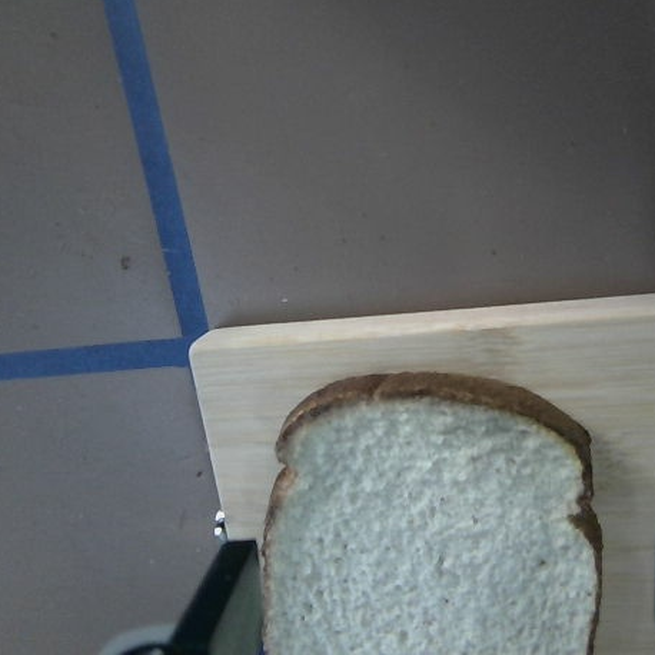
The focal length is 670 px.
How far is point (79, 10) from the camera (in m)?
0.196
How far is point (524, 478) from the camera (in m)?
0.180
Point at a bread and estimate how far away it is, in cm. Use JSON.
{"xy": [432, 527], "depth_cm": 19.1}
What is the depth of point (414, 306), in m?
0.203
